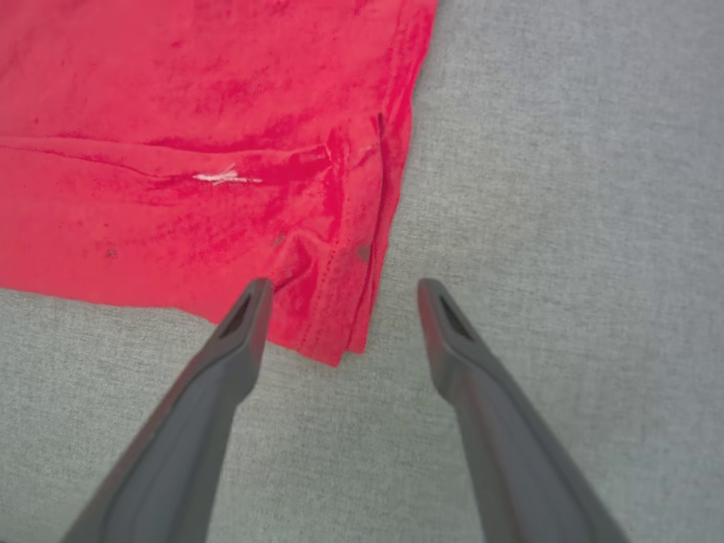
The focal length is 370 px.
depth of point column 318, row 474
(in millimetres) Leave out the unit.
155
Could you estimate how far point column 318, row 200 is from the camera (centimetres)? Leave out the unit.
15.2
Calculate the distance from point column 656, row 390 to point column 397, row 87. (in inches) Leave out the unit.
6.9
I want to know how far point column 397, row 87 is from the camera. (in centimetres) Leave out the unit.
16.3
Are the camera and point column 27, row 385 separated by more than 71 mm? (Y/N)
Y
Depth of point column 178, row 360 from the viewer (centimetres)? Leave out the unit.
15.4
